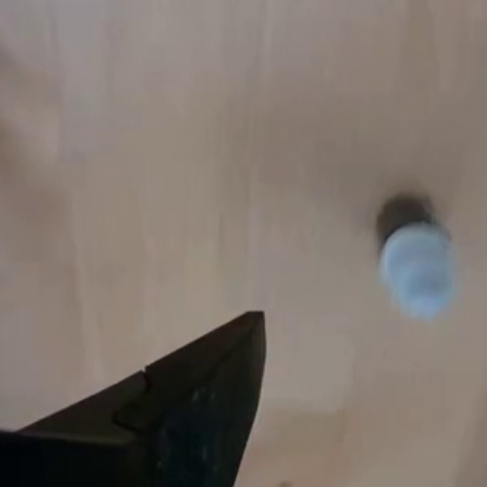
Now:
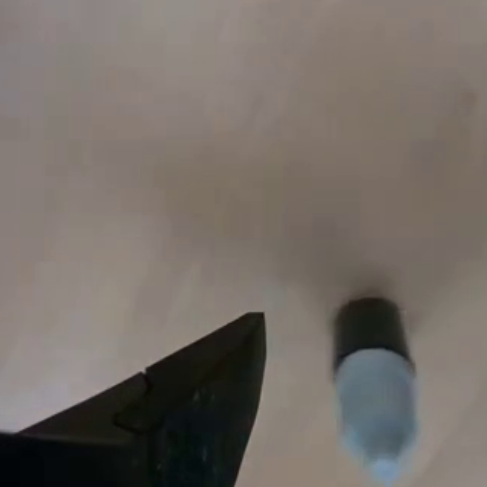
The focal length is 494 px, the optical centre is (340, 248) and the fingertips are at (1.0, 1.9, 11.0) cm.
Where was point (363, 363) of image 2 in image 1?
[402, 237]
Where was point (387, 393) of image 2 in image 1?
[424, 253]
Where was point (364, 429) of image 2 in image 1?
[408, 280]
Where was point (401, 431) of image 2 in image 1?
[439, 280]
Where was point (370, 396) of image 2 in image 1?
[411, 260]
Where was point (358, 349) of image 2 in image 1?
[395, 233]
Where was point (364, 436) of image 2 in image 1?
[408, 284]
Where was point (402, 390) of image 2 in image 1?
[438, 250]
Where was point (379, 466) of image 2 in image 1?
[420, 300]
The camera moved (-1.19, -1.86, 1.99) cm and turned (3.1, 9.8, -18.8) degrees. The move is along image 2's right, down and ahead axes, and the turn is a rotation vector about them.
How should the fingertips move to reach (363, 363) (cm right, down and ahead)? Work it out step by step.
Match in image 1: (402, 237)
Lens distortion: small
With the camera's turn undone = (402, 237) rotated by (-3.1, -9.8, 18.8) degrees = (315, 270)
Parallax in y = 270 - 363 = -93 px
Pixels from centre = 270 - 248 = 22 px
Depth = (focal length × move down - pixels from centre × move ahead) / parallax = (494 × (-1.86) - 22 × 1.99) / (-93) = (-918.84 - 43.78) / (-93) = -962.62 / (-93) = 10.4 cm
Right of the camera = (x - centre x) × depth / focal length = (363 - 340) × 10.4 / 494 = 0.5 cm
Down from the camera = (y - centre y) × depth / focal length = (363 - 248) × 10.4 / 494 = 2.4 cm
From the fingertips = (right, down, depth) - fingertips = (0.5, 2.4, 10.4) - (1.0, 1.9, 11.0) = (-0.5, 0.5, -0.6) cm
If I closed now, would that point be between the fingertips? yes
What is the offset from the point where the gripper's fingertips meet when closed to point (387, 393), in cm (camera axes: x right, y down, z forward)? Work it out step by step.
Match in image 1: (424, 253)
Lens distortion: small
With the camera's turn undone = (424, 253) rotated by (-3.1, -9.8, 18.8) degrees = (330, 292)
Parallax in y = 292 - 393 = -101 px
Pixels from centre = 292 - 248 = 44 px
Depth = (focal length × move down - pixels from centre × move ahead) / parallax = (494 × (-1.86) - 44 × 1.99) / (-101) = (-918.84 - 87.56) / (-101) = -1006.4 / (-101) = 10.0 cm
Right of the camera = (x - centre x) × depth / focal length = (387 - 340) × 10.0 / 494 = 1.0 cm
Down from the camera = (y - centre y) × depth / focal length = (393 - 248) × 10.0 / 494 = 2.9 cm
From the fingertips = (right, down, depth) - fingertips = (1.0, 2.9, 10.0) - (1.0, 1.9, 11.0) = (0.0, 1.0, -1.0) cm
If I closed now, would that point be between the fingertips? yes
